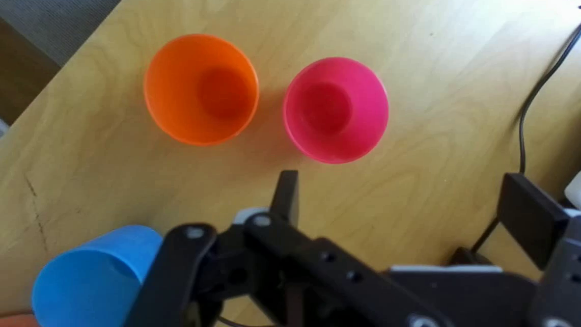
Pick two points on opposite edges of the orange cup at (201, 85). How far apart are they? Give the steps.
True span ≈ 7.7 cm
Endpoints: (201, 34), (201, 145)
Span in the image = 145 - 34 = 111 px
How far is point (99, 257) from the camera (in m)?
0.330
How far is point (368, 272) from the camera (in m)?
0.085
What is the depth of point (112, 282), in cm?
33.1
